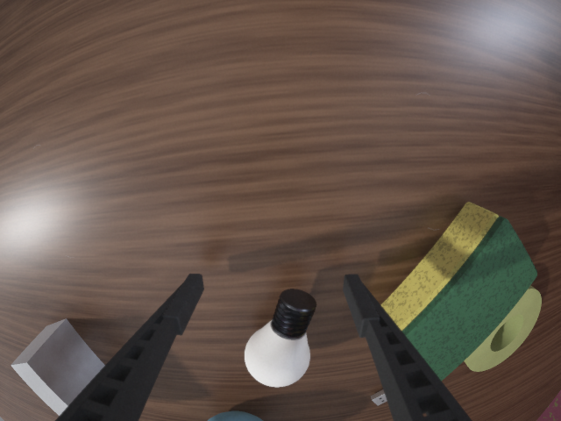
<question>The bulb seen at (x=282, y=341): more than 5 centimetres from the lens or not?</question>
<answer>Yes</answer>
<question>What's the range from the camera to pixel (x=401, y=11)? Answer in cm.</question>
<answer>Pixel (x=401, y=11) sits about 9.3 centimetres away.</answer>
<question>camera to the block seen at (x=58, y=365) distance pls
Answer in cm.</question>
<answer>11.2 centimetres.</answer>
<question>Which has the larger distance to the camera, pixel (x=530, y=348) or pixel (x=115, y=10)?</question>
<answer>I think pixel (x=530, y=348).</answer>
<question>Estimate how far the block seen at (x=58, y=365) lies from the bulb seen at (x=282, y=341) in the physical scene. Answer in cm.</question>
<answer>Around 14.7 centimetres.</answer>
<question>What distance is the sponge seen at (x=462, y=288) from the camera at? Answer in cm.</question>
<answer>It's about 9.7 centimetres away.</answer>
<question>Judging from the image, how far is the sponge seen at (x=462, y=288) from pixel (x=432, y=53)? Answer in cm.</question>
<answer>Straight line: 10.8 centimetres.</answer>
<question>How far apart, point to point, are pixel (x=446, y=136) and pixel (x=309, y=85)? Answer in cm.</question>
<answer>Around 6.9 centimetres, point to point.</answer>
